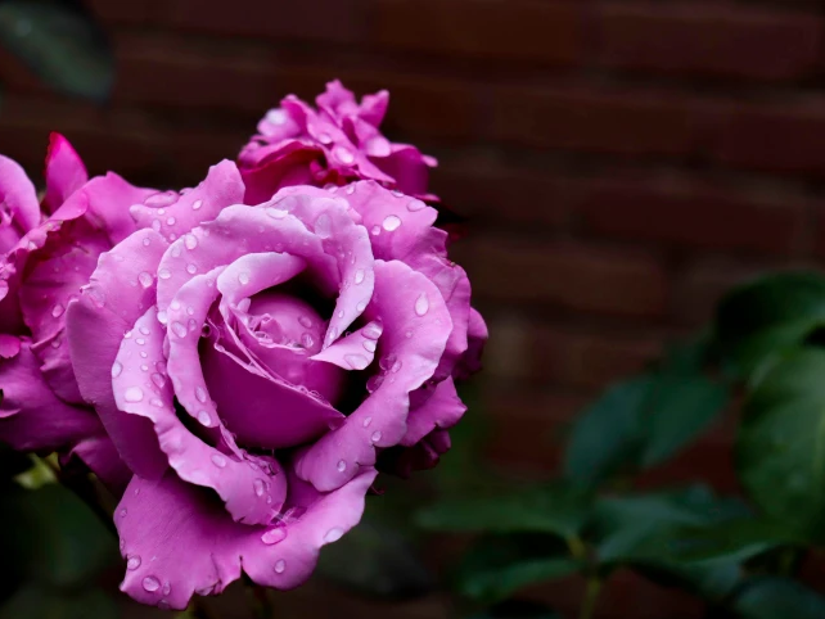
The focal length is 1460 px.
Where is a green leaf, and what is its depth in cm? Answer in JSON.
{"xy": [512, 513], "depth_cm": 54.6}
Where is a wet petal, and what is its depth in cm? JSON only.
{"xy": [217, 542], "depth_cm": 36.8}
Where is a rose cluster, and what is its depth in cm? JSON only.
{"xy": [195, 334], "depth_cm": 36.5}
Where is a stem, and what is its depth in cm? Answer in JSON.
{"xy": [586, 611], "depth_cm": 54.0}
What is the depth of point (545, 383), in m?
0.817
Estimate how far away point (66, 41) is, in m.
0.545
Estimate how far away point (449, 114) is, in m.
0.776
